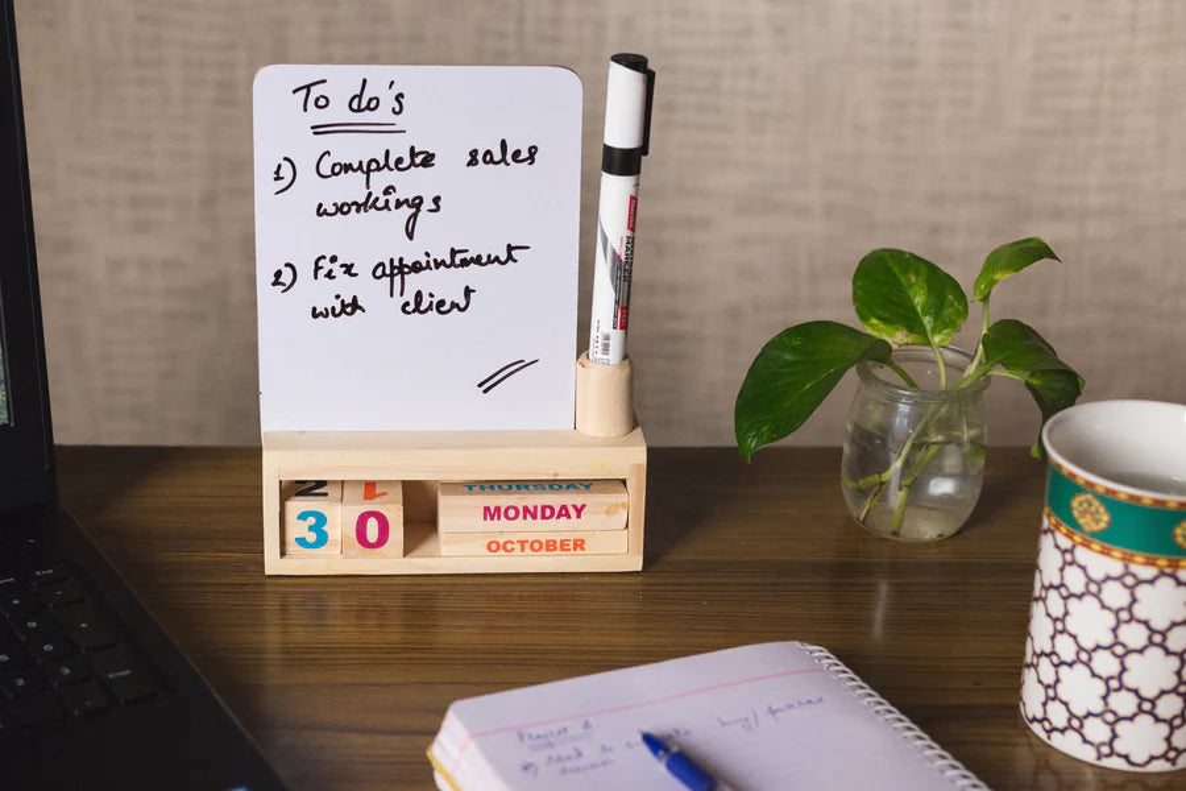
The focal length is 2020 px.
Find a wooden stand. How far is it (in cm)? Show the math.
Pixel: (450, 467)
Endpoints: (265, 493), (645, 488)
Apparent size = √((645 - 265)² + (493 - 488)²) = 380 px
True size ≈ 15.4 cm
Distance = focal length · true size / apparent size = 2020 · 15.4 / 380 = 81.9 cm
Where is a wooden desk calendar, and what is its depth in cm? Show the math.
Pixel: (424, 315)
Endpoints: (401, 66), (444, 572)
Apparent size = √((444 - 401)² + (572 - 66)²) = 508 px
True size ≈ 20.6 cm
Distance = focal length · true size / apparent size = 2020 · 20.6 / 508 = 81.9 cm
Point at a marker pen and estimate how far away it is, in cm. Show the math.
Pixel: (618, 201)
Endpoints: (605, 361), (631, 56)
Apparent size = √((631 - 605)² + (361 - 56)²) = 306 px
True size ≈ 12.2 cm
Distance = focal length · true size / apparent size = 2020 · 12.2 / 306 = 80.5 cm
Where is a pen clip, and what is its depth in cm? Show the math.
Pixel: (649, 112)
Endpoints: (645, 156), (651, 69)
Apparent size = √((651 - 645)² + (156 - 69)²) = 87 px
True size ≈ 3.5 cm
Distance = focal length · true size / apparent size = 2020 · 3.5 / 87 = 81.3 cm
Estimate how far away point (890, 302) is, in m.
0.831
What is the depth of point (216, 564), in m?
0.831
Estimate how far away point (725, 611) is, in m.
0.809
